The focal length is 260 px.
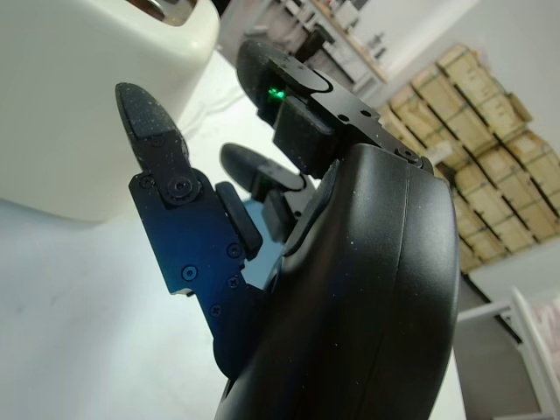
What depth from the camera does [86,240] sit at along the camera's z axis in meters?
0.187

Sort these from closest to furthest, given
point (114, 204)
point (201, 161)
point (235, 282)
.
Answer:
point (235, 282) < point (114, 204) < point (201, 161)

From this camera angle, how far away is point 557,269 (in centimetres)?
211.6

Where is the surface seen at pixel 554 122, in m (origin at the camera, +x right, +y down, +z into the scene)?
(2.097, -0.630, 1.891)

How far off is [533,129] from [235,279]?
2.550 metres

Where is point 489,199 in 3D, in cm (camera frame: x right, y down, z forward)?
(169.4, -5.3, 204.4)

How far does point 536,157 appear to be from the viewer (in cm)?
181.2

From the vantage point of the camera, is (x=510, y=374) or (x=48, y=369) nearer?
(x=48, y=369)

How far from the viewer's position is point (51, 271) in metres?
0.165

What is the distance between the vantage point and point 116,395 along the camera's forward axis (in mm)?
154

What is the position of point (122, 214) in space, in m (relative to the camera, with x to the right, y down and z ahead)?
(-0.121, 0.007, 0.212)

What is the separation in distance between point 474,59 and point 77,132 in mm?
2343

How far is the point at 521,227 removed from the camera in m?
2.047

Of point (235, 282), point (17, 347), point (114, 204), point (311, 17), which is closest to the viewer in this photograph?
point (235, 282)

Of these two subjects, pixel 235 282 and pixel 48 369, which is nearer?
pixel 235 282

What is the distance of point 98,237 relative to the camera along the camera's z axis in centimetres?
19.2

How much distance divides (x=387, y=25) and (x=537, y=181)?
159.2 centimetres

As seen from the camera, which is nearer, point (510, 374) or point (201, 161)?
point (201, 161)

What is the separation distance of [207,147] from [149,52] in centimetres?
22.2

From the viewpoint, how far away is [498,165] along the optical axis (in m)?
1.922

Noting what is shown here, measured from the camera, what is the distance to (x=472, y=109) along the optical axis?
72.49 inches

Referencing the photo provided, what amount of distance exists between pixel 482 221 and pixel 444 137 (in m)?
0.791

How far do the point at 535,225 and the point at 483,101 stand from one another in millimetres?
1071
